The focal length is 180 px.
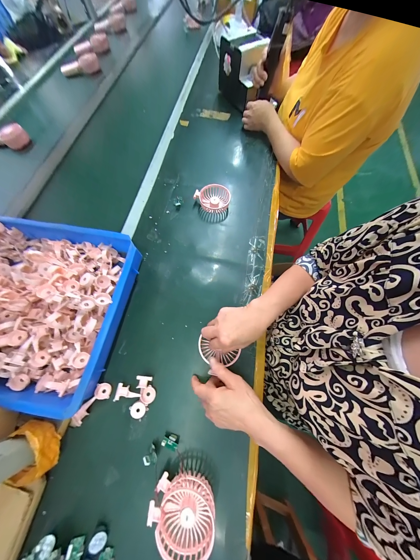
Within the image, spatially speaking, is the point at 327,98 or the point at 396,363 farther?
the point at 327,98

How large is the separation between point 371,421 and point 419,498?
5.0 cm

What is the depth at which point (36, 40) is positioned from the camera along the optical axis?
101.1 cm

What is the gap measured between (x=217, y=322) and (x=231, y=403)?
0.439 feet

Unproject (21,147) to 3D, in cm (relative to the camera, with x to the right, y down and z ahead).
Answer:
(-74.0, -51.9, 69.6)

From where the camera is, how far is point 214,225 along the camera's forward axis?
52.9 centimetres

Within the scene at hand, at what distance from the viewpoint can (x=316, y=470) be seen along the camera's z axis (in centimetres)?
25.9

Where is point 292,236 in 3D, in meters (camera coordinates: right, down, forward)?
(0.636, -0.336, 1.364)

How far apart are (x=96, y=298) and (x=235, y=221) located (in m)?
0.400

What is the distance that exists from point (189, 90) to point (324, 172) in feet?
2.425

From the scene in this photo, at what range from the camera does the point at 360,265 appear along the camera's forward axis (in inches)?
9.80

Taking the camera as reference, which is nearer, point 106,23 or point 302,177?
point 302,177

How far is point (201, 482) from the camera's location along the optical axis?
310 mm

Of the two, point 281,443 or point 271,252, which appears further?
point 271,252

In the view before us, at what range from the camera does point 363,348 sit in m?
0.199

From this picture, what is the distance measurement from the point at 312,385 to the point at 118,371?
1.228 feet

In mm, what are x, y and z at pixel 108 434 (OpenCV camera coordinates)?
(-196, 298, 342)

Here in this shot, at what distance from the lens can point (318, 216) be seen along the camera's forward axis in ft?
2.903

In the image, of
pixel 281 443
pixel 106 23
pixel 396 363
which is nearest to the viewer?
pixel 396 363

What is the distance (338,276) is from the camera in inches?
11.25

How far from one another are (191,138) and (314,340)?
2.954ft

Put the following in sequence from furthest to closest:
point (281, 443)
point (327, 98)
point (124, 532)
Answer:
point (327, 98) > point (124, 532) > point (281, 443)

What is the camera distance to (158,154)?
2.096 ft
